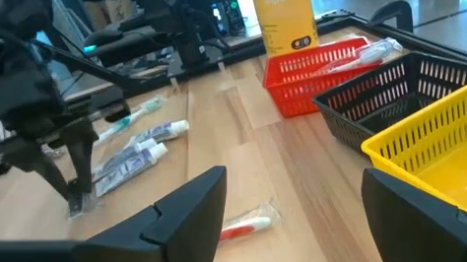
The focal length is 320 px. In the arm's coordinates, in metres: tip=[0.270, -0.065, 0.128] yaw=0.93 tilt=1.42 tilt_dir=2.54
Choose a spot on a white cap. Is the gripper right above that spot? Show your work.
White cap: pixel (158, 151)
Going straight down, the gripper lands: below the image
Gap right in the image ≈ -0.198 m
Gap up in the image ≈ 0.264 m
Image right, in the arm's axes = (cos(yaw), sin(yaw)) = (cos(0.93), sin(0.93)) = (0.598, 0.802)
Image up, in the arm's axes = (-sin(yaw), cos(yaw)) = (-0.802, 0.598)
Move = gap right * image right + gap up * image up = -0.198 * (0.598, 0.802) + 0.264 * (-0.802, 0.598) = (-0.330, -0.001) m
Target = tip + move = (0.270, -0.065) + (-0.330, -0.001) = (-0.060, -0.066) m
Length of the move = sqrt((-0.330)^2 + (-0.001)^2) = 0.330 m
Lined up (within 0.02 m)? 0.330 >= 0.02, so no
